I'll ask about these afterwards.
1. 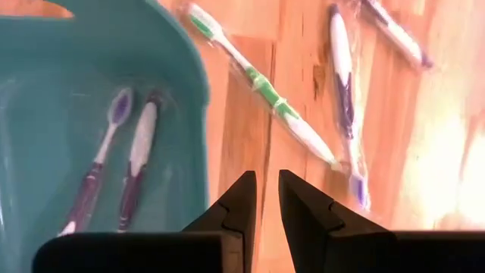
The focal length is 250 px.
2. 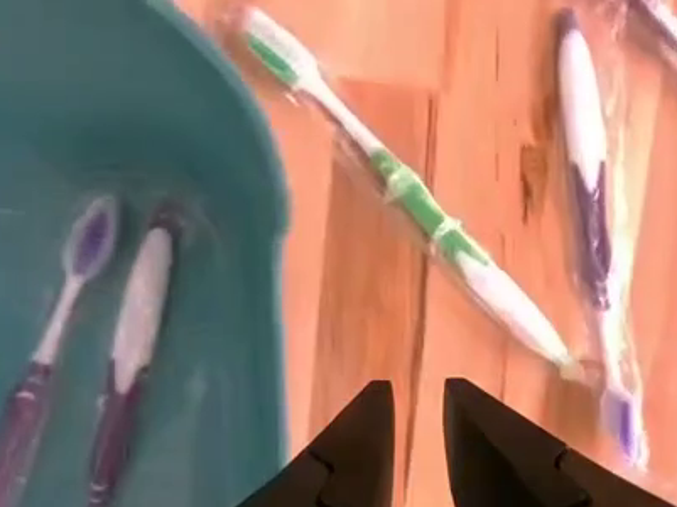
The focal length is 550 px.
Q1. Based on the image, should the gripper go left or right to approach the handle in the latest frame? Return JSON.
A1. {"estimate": "left"}

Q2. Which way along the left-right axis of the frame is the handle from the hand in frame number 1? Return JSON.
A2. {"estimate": "left"}

